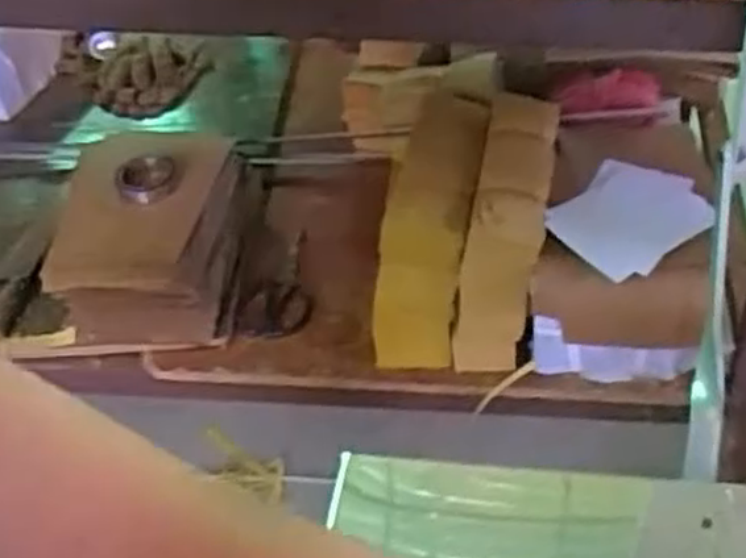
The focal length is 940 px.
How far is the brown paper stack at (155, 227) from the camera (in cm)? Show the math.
Endpoints: (141, 131), (141, 352)
True size ≈ 28.1 cm
Size in the image = 352 - 131 = 221 px
Distance from the camera = focal length × true size / size in the image = 940 × 28.1 / 221 = 119.5 cm
